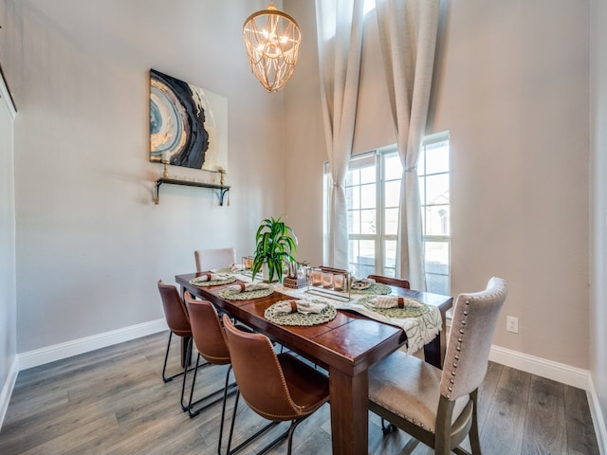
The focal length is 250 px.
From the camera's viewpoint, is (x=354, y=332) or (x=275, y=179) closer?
(x=354, y=332)

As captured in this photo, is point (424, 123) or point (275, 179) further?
point (275, 179)

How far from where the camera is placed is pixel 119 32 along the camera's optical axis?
2686mm

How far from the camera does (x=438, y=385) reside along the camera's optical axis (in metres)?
1.16

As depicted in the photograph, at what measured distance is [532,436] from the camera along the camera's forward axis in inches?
56.6

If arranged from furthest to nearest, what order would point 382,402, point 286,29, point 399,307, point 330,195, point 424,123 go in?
point 330,195 > point 424,123 > point 286,29 > point 399,307 > point 382,402

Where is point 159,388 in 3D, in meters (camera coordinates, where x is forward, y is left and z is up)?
(1.93, 1.09, -1.22)

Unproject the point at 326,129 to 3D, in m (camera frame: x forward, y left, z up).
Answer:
(3.42, -0.31, 1.32)

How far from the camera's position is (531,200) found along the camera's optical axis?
80.0 inches

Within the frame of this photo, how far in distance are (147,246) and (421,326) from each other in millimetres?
2859

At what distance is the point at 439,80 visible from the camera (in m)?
2.52

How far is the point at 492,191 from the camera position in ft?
7.26

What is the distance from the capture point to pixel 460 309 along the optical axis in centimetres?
89

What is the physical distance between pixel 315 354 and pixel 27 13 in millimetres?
3660

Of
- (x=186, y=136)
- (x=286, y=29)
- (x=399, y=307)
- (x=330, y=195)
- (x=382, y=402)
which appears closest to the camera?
(x=382, y=402)

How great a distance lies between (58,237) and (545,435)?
392 centimetres

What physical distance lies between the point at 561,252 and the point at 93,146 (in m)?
4.21

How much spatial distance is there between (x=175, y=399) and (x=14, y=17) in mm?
3434

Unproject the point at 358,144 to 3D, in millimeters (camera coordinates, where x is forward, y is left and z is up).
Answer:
(3225, -694, 1056)

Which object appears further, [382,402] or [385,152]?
[385,152]

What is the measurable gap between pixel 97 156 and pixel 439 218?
11.7 feet

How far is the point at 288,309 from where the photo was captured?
1.32m

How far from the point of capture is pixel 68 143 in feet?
7.89
